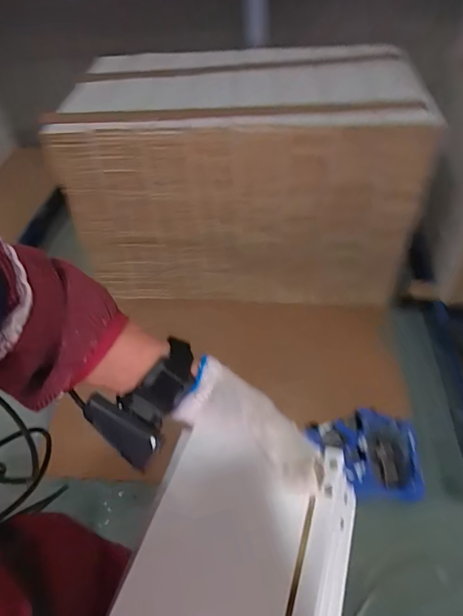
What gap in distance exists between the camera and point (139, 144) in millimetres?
1048

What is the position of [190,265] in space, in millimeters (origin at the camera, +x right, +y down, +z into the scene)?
(-129, -135, 1361)

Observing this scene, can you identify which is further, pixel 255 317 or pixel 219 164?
pixel 255 317

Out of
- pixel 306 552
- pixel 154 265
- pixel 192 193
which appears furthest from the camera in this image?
pixel 154 265

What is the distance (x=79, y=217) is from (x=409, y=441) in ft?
3.499

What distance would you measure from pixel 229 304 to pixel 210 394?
1120 millimetres

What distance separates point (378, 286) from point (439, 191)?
0.369m

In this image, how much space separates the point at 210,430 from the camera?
349mm

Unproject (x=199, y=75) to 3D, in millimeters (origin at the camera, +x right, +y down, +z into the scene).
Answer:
(-90, -661, 1205)

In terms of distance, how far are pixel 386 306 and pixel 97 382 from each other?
1.245m

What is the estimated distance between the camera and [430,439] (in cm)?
131.3

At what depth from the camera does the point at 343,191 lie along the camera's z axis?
1156 mm

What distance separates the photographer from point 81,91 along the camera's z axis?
1.171m

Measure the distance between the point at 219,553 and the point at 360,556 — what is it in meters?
0.913

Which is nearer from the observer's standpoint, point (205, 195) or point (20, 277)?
point (20, 277)

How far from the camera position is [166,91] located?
3.952 ft

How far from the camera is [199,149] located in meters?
1.048

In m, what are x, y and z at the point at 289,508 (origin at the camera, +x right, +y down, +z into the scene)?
(0.038, 0.132, 0.286)

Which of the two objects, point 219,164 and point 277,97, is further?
point 277,97

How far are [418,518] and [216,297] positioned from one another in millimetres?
859

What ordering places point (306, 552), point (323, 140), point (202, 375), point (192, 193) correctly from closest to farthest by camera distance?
point (306, 552) → point (202, 375) → point (323, 140) → point (192, 193)

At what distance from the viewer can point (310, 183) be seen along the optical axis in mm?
1143

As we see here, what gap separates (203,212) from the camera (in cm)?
121.6
